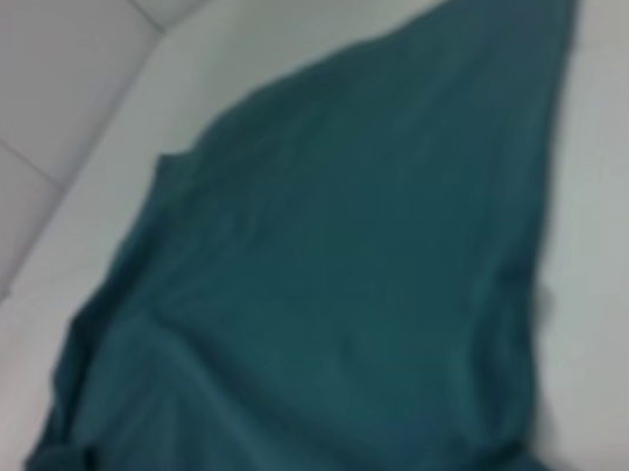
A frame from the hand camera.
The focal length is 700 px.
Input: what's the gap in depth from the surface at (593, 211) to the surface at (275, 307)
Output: 136 mm.
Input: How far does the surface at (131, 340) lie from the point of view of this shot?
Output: 610 mm.
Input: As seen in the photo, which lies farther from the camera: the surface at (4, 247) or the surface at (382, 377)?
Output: The surface at (4, 247).
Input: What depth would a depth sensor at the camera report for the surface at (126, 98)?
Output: 1226 mm.
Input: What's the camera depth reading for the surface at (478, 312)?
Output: 353 mm.
